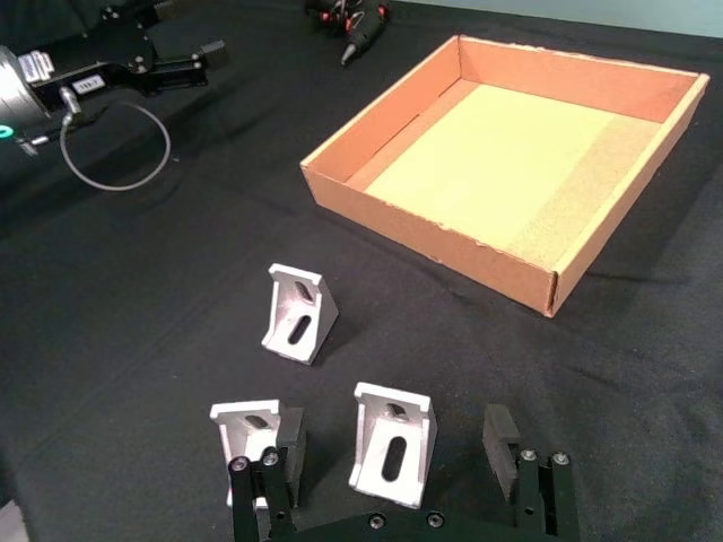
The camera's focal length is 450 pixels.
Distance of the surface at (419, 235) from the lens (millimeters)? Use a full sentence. The range from the camera to the surface at (419, 235) is 288 millimeters.
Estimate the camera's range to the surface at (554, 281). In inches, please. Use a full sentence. The distance from the camera to the surface at (554, 281) is 9.2 inches.
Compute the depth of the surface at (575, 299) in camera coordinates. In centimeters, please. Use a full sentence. Seen from the camera, the surface at (575, 299) lies at a depth of 25.8 centimeters.
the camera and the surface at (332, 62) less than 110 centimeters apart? yes
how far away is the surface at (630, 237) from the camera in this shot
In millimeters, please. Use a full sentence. Seen from the camera, the surface at (630, 237) lies at a depth of 276 millimeters.
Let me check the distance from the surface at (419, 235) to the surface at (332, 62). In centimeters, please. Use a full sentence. As the crow flies, the surface at (419, 235) to the surface at (332, 62) is 31.5 centimeters.
